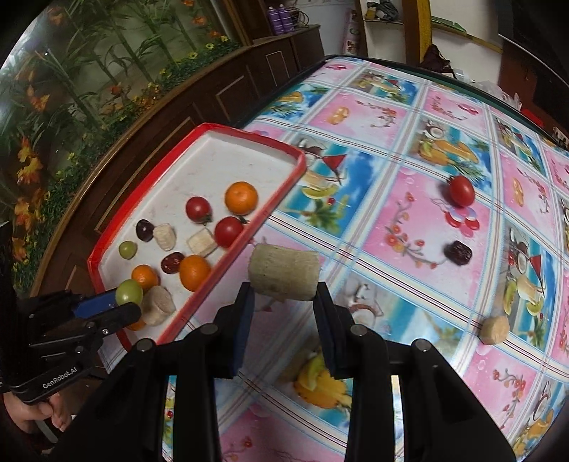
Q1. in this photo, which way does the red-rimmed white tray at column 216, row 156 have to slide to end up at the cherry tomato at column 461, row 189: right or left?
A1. Right.

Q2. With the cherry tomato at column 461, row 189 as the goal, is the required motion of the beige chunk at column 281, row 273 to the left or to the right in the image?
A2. Right.

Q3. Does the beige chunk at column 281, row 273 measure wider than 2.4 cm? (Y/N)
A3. Y.

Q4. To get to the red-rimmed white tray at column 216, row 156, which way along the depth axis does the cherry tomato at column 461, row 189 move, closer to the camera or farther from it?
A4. Farther.

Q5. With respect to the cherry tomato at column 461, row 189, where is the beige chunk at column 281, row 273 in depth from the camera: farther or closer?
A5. Closer.

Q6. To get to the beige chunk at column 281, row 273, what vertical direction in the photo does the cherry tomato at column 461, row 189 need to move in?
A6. Down.

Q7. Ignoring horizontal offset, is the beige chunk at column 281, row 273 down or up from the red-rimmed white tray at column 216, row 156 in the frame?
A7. Down.

